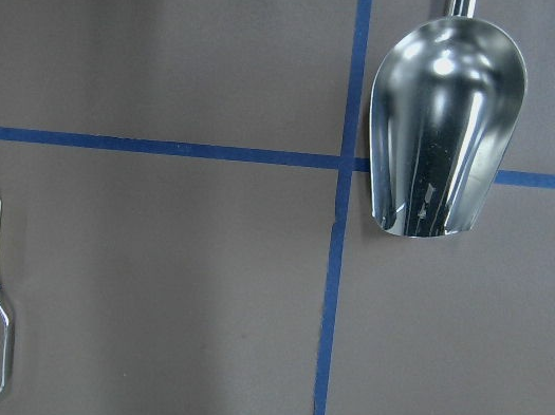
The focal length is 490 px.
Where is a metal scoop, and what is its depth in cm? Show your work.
Position in the image: (450, 86)
Edges: (398, 233), (474, 19)
Size in the image = sqrt((474 - 398)^2 + (233 - 19)^2) = 227 px
Physical size ≈ 14.8 cm
Distance from the camera = focal length * physical size / size in the image = 490 * 14.8 / 227 = 31.9 cm
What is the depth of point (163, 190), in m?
0.376
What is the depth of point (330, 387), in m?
0.375
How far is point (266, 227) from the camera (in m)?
0.372
